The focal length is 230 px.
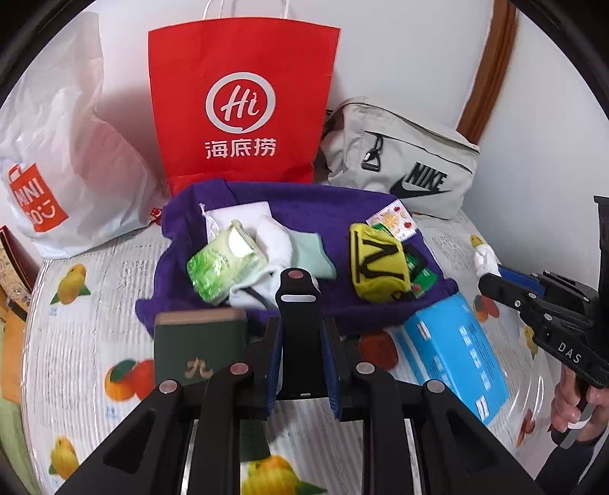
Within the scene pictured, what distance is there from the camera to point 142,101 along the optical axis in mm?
244

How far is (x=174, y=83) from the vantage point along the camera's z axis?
0.180m

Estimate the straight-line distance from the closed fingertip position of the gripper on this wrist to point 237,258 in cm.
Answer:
11.4

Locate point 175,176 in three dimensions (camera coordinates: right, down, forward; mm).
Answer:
(-183, -129, 289)

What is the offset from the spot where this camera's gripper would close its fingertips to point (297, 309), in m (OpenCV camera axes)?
(-0.002, -0.008, 0.004)

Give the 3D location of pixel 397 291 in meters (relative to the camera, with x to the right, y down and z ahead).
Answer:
(0.111, 0.031, 0.252)

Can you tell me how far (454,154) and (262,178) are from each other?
367 mm

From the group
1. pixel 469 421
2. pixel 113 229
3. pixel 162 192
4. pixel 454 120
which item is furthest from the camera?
pixel 454 120

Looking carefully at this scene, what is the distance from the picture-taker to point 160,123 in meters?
0.217

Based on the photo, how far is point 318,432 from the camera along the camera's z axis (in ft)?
0.585

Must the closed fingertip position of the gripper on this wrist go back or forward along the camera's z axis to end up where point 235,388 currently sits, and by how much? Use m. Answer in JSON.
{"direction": "back", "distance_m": 0.061}

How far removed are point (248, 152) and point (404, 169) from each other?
0.817ft

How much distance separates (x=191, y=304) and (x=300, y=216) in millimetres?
203

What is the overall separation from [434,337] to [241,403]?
0.651 ft

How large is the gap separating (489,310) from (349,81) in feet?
1.594

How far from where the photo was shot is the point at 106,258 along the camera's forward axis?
0.244 metres

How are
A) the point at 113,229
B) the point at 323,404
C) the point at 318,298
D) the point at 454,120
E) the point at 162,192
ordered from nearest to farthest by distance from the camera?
the point at 318,298 < the point at 323,404 < the point at 113,229 < the point at 162,192 < the point at 454,120

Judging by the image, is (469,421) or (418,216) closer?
(469,421)

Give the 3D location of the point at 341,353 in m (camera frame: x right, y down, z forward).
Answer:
(0.017, 0.036, 0.089)

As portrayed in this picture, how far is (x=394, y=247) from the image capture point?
29.2 cm

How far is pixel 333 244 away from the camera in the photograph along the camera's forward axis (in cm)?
31.7

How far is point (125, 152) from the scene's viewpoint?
0.692 ft

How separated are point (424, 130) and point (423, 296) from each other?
0.288 metres

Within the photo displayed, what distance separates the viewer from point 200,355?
150 mm

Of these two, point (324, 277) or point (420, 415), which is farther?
point (324, 277)

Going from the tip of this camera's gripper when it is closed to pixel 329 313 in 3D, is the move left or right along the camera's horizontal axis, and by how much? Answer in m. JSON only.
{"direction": "right", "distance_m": 0.027}

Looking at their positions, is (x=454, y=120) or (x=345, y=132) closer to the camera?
(x=345, y=132)
